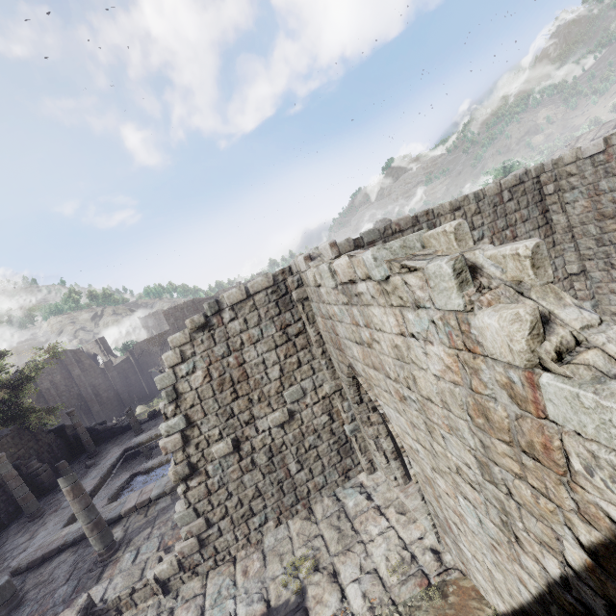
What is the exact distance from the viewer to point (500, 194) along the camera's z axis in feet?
34.1

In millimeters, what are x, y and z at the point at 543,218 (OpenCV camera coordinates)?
(8267, -3128, 10820)

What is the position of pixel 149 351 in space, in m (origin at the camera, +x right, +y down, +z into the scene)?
(-28.21, 7.80, 54.88)

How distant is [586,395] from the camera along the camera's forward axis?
182 cm

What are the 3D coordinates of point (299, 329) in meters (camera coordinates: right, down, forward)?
(-0.24, 0.63, 8.99)

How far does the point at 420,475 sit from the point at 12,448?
26.3 meters

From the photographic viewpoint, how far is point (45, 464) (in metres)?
20.9

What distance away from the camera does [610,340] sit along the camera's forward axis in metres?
2.08

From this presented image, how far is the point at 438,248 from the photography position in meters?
3.37

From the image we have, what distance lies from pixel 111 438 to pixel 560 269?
32286 mm

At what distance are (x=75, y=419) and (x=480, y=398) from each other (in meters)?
28.7

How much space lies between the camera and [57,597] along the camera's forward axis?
10.1 meters

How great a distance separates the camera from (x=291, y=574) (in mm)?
7582

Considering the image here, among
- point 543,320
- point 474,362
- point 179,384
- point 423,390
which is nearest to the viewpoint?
point 543,320

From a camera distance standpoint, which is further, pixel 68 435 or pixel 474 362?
pixel 68 435

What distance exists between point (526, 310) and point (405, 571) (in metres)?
7.12

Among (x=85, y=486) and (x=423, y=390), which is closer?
(x=423, y=390)

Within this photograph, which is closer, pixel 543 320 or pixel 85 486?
pixel 543 320

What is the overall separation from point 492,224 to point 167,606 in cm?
1473

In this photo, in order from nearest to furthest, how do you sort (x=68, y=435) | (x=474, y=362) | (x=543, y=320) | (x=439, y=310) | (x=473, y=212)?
(x=543, y=320), (x=474, y=362), (x=439, y=310), (x=473, y=212), (x=68, y=435)

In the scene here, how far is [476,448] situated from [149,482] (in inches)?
699

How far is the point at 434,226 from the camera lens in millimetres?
9844

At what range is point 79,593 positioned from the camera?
9844 mm
